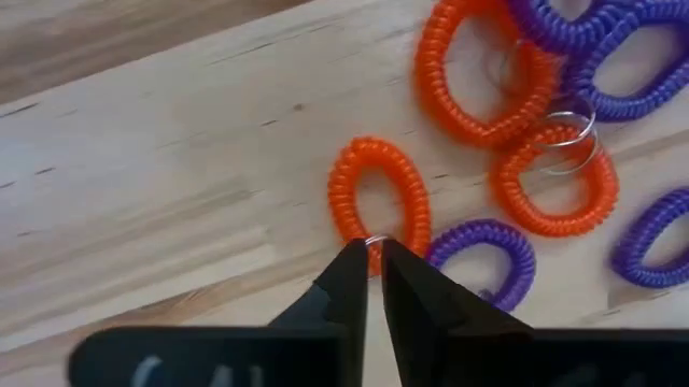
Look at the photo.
Shift the hand to face the orange keychain at (371, 199): how much over and up or down?
0.001 m left; 0.008 m up.
